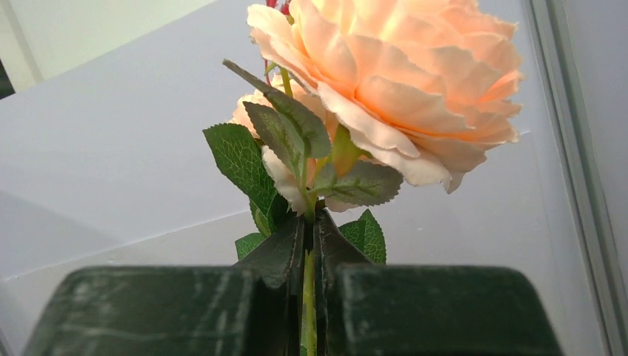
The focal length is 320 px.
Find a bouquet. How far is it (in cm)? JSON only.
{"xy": [378, 110], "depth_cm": 9.3}
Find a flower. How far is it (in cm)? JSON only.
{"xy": [406, 63], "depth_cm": 8.7}
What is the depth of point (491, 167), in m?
0.507
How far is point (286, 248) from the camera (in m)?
0.095
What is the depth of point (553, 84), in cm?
46.1
